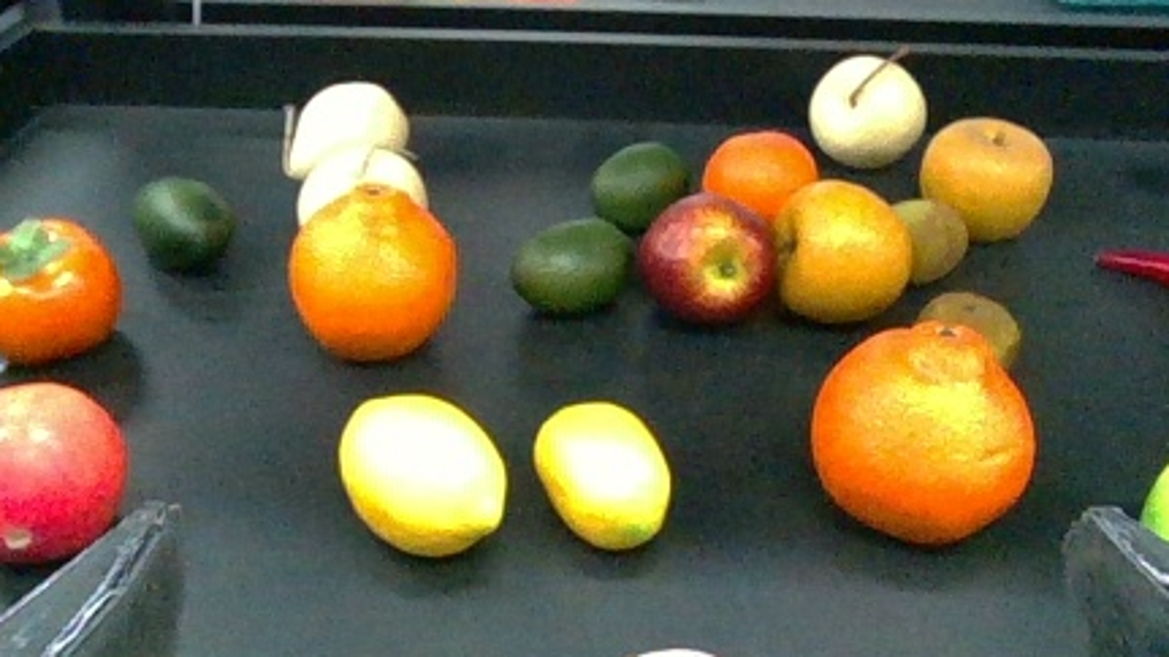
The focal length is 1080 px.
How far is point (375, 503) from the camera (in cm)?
50.0
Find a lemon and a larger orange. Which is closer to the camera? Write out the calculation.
Lemon: pixel (424, 473), depth: about 49.7 cm
Larger orange: pixel (755, 169), depth: about 74.8 cm
Depths: 49.7 < 74.8
Answer: lemon
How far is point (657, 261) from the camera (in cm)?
68.2
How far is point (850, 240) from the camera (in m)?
0.665
